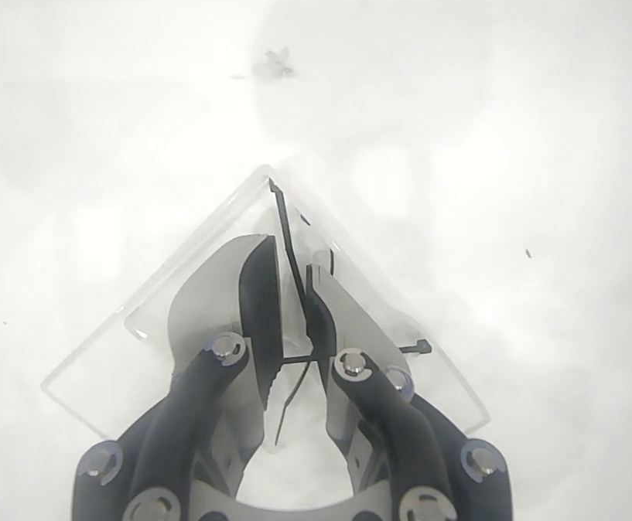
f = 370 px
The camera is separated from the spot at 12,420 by 15.8 centimeters.
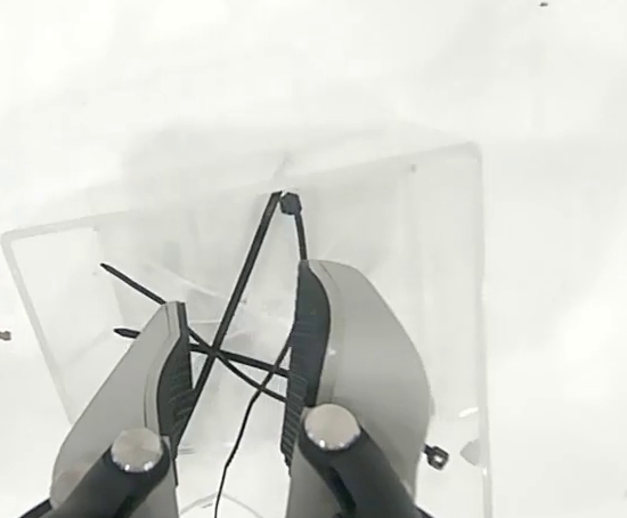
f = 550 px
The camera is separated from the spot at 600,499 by 17.5 centimeters.
